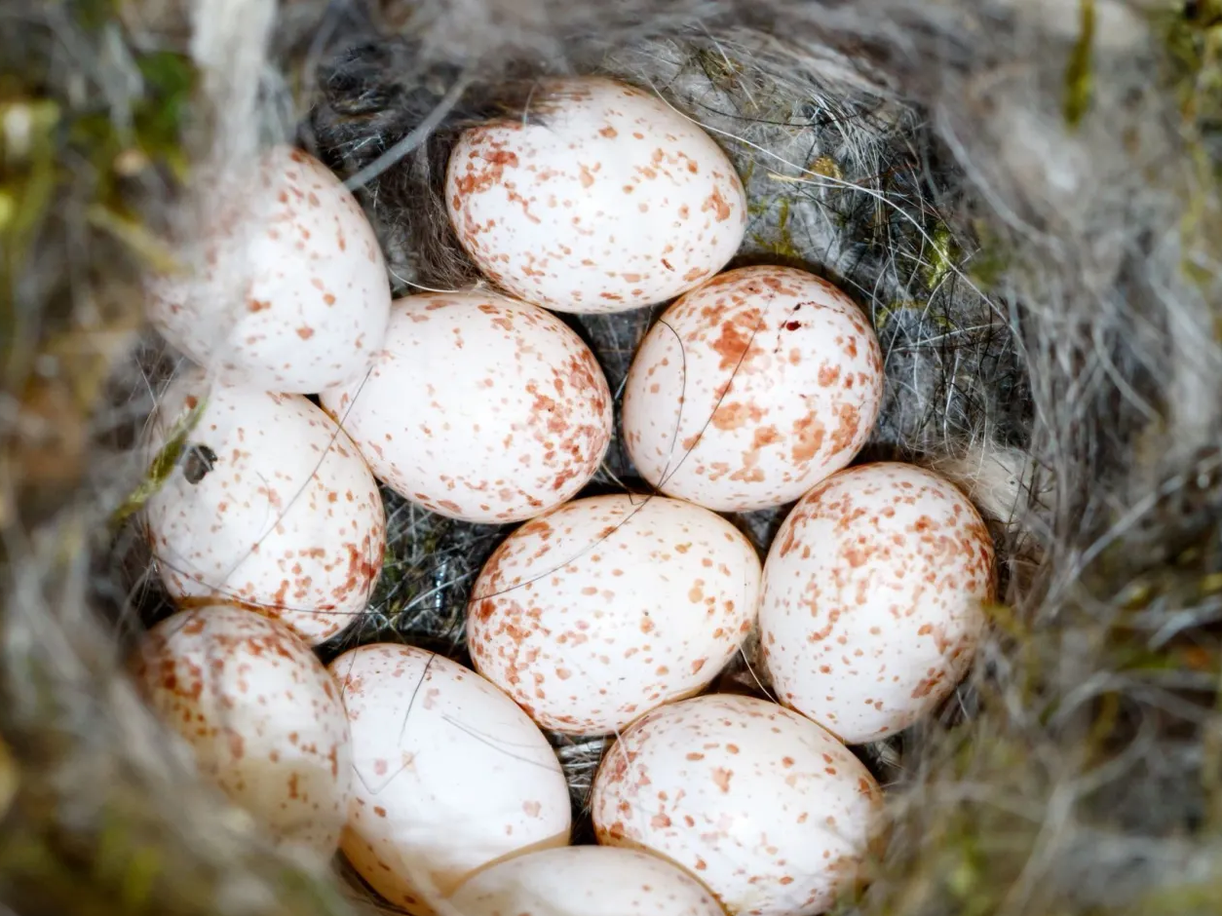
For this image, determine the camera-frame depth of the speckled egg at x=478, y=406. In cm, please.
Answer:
9.4 centimetres
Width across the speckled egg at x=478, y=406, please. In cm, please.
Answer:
1.3 centimetres
